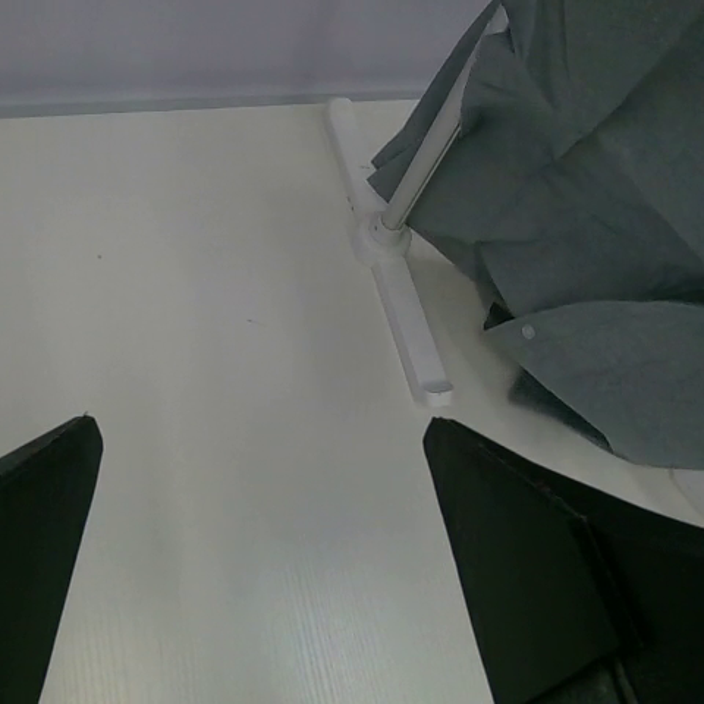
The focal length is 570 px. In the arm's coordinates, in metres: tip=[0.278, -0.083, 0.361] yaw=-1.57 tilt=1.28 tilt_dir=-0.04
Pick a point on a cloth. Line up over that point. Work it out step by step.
Cloth: pixel (619, 323)
Spot straight below the gripper: (217, 551)
Offset right in the picture ≈ 0.265 m
Offset up in the picture ≈ 0.139 m
Picture right, in the arm's axes = (cos(yaw), sin(yaw)) = (cos(-1.57), sin(-1.57)) = (0.001, -1.000)
Picture up, in the arm's axes = (-sin(yaw), cos(yaw)) = (1.000, 0.001)
Move = offset right × picture right + offset up × picture up = 0.265 × (0.001, -1.000) + 0.139 × (1.000, 0.001) = (0.139, -0.265) m
Target = tip + move = (0.278, -0.083) + (0.139, -0.265) = (0.417, -0.348) m
Distance to move = √(0.139² + (-0.265)²) = 0.299 m
Lined up to begin with (within 0.02 m)? 0.299 ≥ 0.02, so no
